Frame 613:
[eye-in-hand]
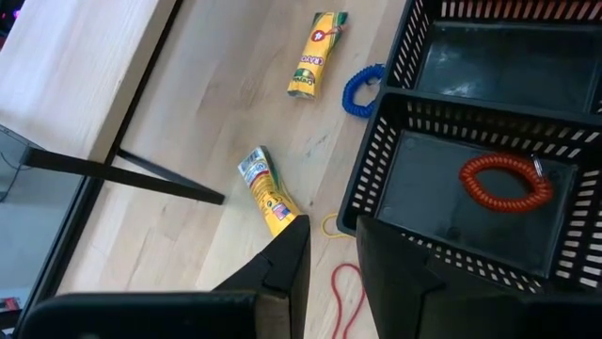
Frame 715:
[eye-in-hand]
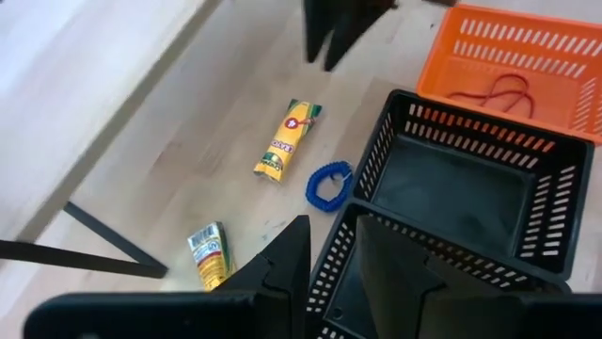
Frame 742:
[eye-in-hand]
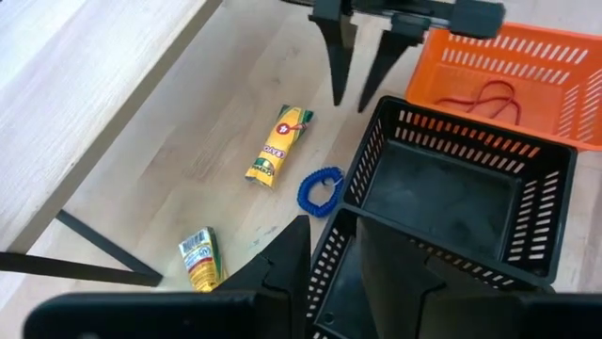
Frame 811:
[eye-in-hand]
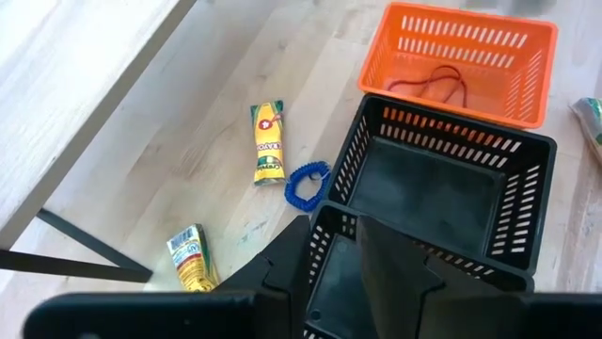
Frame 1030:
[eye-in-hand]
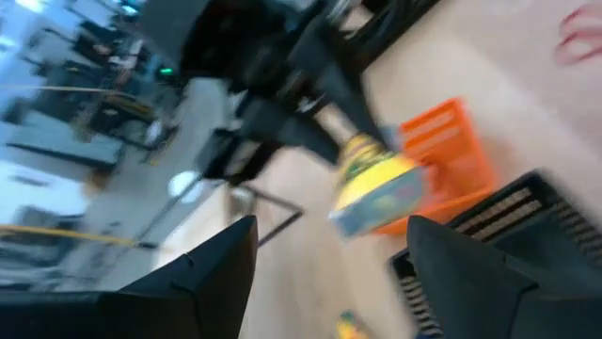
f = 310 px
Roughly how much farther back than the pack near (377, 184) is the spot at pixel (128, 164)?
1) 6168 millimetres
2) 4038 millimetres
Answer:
2
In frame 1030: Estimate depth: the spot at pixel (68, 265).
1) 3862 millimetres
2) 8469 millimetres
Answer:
1
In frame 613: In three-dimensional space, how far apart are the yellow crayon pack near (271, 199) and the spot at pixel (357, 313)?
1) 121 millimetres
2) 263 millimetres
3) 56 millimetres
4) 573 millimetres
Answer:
1
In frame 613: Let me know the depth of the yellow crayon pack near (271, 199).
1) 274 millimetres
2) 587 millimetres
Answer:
1
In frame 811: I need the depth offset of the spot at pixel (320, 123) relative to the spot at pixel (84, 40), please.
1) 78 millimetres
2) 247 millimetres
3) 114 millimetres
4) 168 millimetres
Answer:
3
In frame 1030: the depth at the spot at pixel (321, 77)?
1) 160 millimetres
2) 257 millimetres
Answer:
1
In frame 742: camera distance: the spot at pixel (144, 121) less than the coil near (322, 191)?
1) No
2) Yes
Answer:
1
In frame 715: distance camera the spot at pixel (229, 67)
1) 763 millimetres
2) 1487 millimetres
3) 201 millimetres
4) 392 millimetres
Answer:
4
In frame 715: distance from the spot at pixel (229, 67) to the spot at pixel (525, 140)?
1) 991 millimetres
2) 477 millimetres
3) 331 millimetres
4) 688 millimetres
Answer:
3
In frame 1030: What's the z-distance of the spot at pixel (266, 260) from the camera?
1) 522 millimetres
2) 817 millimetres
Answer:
1
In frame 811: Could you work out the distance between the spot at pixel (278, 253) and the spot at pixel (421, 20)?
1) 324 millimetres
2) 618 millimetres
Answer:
1
